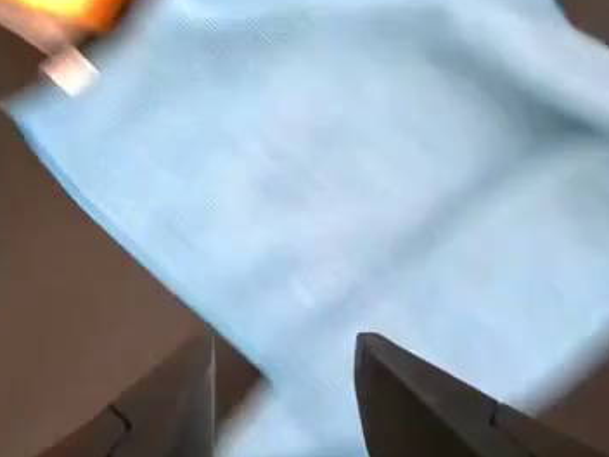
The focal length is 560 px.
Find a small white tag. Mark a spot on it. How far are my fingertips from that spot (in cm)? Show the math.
Where the fingertips would meet: at (288, 362), depth ≈ 11.0 cm
Small white tag: at (68, 68), depth ≈ 29.5 cm
Forward = object depth − fingertip depth = 29.5 − 11.0 = 18.5 cm
Right of the fingertips ≈ -9.9 cm
Down from the fingertips ≈ -12.3 cm
Distance = √(forward² + right² + down²) = √(18.5² + (-9.9)² + (-12.3)²) = 24.3 cm
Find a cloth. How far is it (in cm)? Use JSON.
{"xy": [372, 156], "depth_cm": 28.7}
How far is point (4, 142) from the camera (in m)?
0.294
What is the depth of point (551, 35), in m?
0.293
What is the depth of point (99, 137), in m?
0.291
